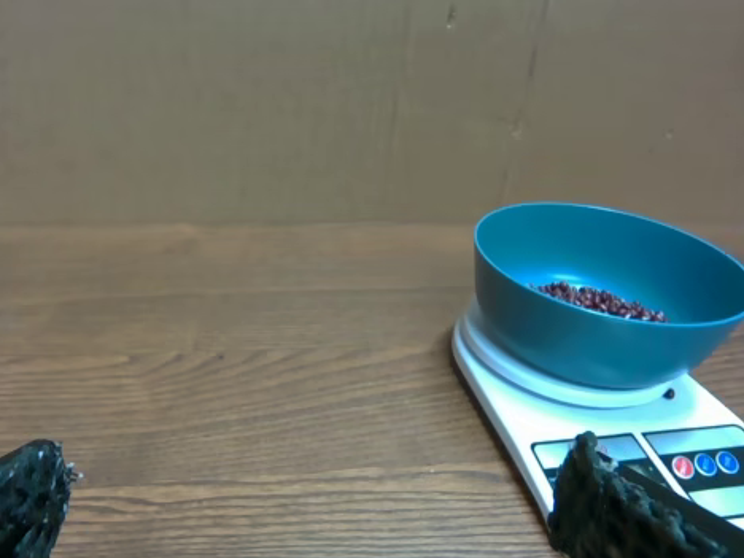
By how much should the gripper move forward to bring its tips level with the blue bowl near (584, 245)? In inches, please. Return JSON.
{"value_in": 12.2}
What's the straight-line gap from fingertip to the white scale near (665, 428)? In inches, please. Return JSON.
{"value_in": 12.0}
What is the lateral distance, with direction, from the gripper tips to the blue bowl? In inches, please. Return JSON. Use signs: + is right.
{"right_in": 8.2}
